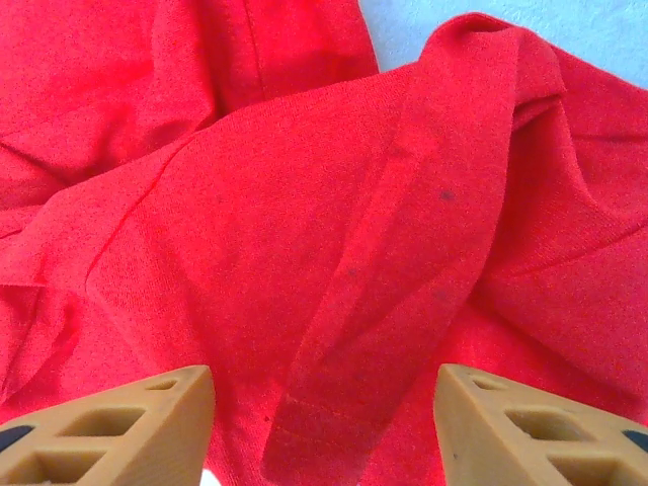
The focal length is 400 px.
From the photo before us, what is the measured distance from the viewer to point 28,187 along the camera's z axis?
0.16 meters

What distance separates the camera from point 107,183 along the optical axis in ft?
0.37

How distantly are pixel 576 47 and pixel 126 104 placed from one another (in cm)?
15.6

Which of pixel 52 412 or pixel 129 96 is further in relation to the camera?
pixel 129 96

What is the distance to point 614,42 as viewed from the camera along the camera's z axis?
11.9 cm

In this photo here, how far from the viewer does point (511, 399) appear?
0.241ft

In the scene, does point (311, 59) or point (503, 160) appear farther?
point (311, 59)

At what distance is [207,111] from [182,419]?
98 millimetres

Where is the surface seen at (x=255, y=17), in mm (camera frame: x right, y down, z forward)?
(-22, -74, 132)

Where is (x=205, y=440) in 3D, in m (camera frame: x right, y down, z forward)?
(-0.027, 0.046, 0.091)

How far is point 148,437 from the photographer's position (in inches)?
2.48

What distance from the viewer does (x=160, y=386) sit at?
0.08m

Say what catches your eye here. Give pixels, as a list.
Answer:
- shirt (405,304)

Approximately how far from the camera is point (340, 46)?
0.13 meters

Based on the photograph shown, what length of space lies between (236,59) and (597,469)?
142 mm

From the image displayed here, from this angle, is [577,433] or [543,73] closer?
[577,433]

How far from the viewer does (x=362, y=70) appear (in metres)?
0.13
